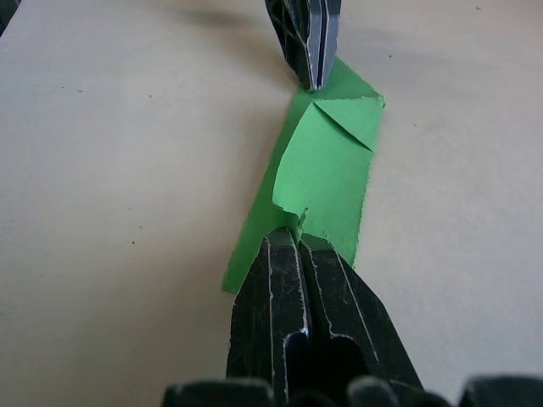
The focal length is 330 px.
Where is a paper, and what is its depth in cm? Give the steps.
Location: (316, 177)
Edges: (267, 168), (361, 205)
Apparent size = sqrt((361 - 267)**2 + (205 - 168)**2) = 101 px
Actual size ~ 3.9 cm
Distance = focal length * actual size / apparent size = 330 * 3.9 / 101 = 12.7 cm
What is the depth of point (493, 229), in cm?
13.5
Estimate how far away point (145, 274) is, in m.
0.102
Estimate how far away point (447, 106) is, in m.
0.174
